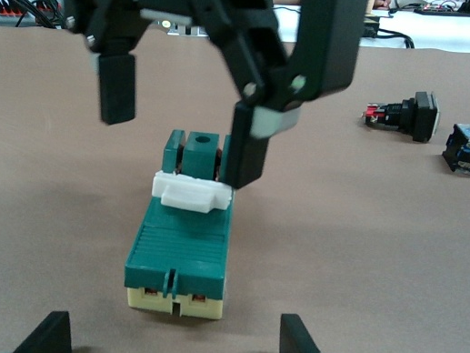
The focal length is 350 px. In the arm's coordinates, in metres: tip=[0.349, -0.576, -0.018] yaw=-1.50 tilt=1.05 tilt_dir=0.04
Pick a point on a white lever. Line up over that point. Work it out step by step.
White lever: pixel (195, 194)
Spot straight below the gripper: (176, 333)
Gap right in the picture ≈ 0.008 m
Gap up in the picture ≈ 0.037 m
Picture right, in the arm's axes = (cos(yaw), sin(yaw)) = (cos(-1.50), sin(-1.50)) = (0.071, -0.997)
Picture up, in the arm's axes = (-sin(yaw), cos(yaw)) = (0.997, 0.071)
Move = gap right × picture right + gap up × picture up = 0.008 × (0.071, -0.997) + 0.037 × (0.997, 0.071) = (0.037, -0.005) m
Target = tip + move = (0.349, -0.576) + (0.037, -0.005) = (0.386, -0.581) m
Distance to move = √(0.037² + (-0.005)²) = 0.037 m
Lined up before the move (within 0.02 m)? 0.037 ≥ 0.02, so no
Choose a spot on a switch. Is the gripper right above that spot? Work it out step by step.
Switch: pixel (179, 252)
Spot straight below the gripper: (176, 333)
Gap right in the picture ≈ 0.001 m
Gap up in the picture ≈ 0.016 m
Picture right, in the arm's axes = (cos(yaw), sin(yaw)) = (cos(-1.50), sin(-1.50)) = (0.071, -0.997)
Picture up, in the arm's axes = (-sin(yaw), cos(yaw)) = (0.997, 0.071)
Move = gap right × picture right + gap up × picture up = 0.001 × (0.071, -0.997) + 0.016 × (0.997, 0.071) = (0.016, 0.000) m
Target = tip + move = (0.349, -0.576) + (0.016, 0.000) = (0.365, -0.576) m
Distance to move = √(0.016² + 0.000²) = 0.016 m
Lined up (within 0.02 m)? 0.016 < 0.02, so yes
